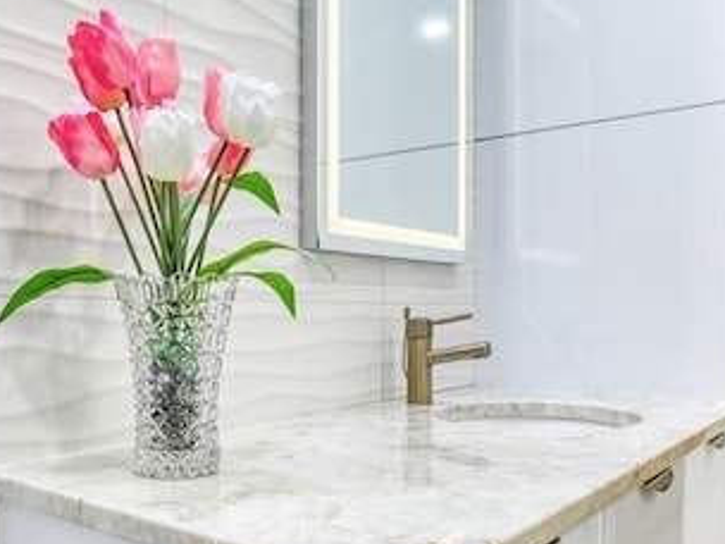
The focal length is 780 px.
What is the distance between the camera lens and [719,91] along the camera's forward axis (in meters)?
1.71

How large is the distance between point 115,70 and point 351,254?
0.74 metres

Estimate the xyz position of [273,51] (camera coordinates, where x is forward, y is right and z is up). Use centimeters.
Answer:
(131, -15, 36)

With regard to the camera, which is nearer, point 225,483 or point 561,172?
point 225,483

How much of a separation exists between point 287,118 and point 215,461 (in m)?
0.68

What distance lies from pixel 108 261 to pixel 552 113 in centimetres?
122

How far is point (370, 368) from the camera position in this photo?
150cm

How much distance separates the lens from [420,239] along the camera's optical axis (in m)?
1.66

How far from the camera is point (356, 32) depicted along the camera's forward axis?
1477mm

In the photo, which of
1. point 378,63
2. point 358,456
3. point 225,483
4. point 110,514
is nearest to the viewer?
point 110,514

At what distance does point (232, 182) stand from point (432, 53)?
98cm

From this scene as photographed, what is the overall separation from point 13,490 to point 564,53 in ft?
5.06

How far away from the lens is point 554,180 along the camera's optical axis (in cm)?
189

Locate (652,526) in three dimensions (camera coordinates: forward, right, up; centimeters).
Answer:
(109, 37, -34)

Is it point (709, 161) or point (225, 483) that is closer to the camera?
point (225, 483)

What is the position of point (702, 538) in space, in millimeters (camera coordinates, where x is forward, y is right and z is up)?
(1355, 542, -436)

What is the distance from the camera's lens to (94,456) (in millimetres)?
904

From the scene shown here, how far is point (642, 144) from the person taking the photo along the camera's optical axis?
1791 mm

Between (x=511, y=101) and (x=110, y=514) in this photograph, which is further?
(x=511, y=101)

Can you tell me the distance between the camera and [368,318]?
4.96 feet

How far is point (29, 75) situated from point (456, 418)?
0.99 meters

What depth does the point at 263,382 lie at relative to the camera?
3.99 ft

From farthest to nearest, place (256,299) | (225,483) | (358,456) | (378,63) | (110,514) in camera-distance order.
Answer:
(378,63) > (256,299) > (358,456) > (225,483) > (110,514)
